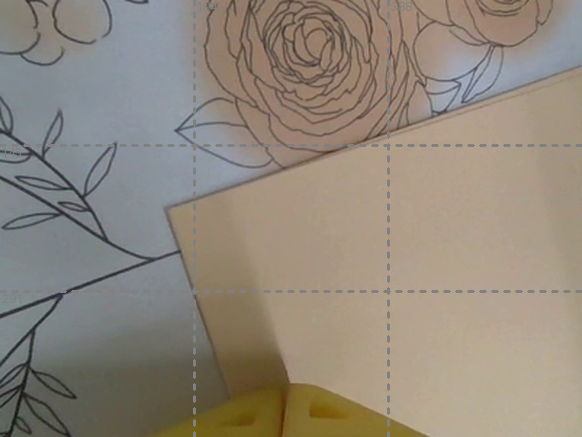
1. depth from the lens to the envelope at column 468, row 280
About 10.8 centimetres from the camera.
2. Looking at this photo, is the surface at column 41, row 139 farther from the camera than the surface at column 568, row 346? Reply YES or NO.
NO
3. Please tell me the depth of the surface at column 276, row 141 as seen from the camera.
I'd say 9.3 centimetres.
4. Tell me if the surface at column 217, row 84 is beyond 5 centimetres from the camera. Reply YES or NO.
YES
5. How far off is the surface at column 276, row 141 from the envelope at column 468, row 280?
Looks like 4.6 centimetres.
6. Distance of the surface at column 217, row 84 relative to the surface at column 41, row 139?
Close to 2.8 centimetres.
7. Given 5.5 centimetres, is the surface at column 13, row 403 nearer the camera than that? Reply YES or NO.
NO
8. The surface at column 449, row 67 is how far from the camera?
The depth is 10.5 centimetres.
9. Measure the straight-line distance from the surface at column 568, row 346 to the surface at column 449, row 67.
About 6.3 centimetres, straight-line.
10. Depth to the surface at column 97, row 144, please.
Around 8.2 centimetres.
